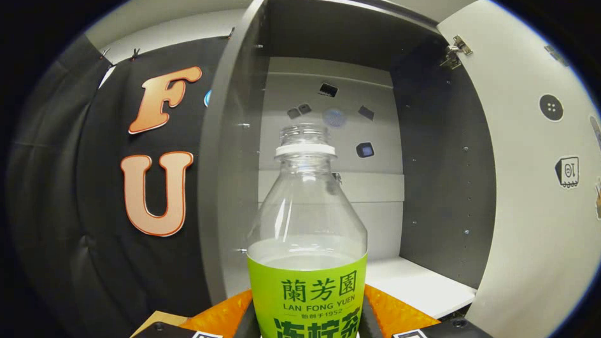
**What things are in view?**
In view are a bottle with a green label, an open cabinet, orange letters F and U, a black curtain, small stickers and orange gripper fingers.

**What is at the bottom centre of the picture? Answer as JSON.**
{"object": "clear plastic bottle with a green label"}

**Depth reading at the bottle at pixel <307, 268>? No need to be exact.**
8 centimetres

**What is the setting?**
The gripper is in front of an open grey and white cabinet, with a black curtain to the left.

